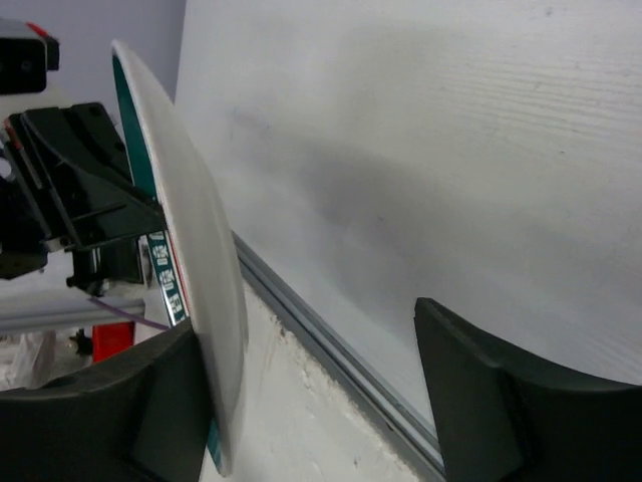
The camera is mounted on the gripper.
Which is closer to where the photo was taken from, the spot at pixel (x=164, y=17) or the plate at (x=196, y=261)?
Answer: The plate at (x=196, y=261), I think.
Which is closer to where the photo was taken from, the spot at pixel (x=489, y=317) or the spot at pixel (x=254, y=231)?
Answer: The spot at pixel (x=489, y=317), I think.
Which is closer to where the photo was taken from, the spot at pixel (x=408, y=80) or the spot at pixel (x=613, y=374)?
Answer: The spot at pixel (x=613, y=374), I think.
Which is closer to where the photo was taken from, the spot at pixel (x=69, y=399) or the spot at pixel (x=274, y=97)?
Answer: The spot at pixel (x=69, y=399), I think.
If I drew a straight line from the spot at pixel (x=274, y=97) to the plate at (x=196, y=261), how long would it be?
Answer: ~35.7 cm
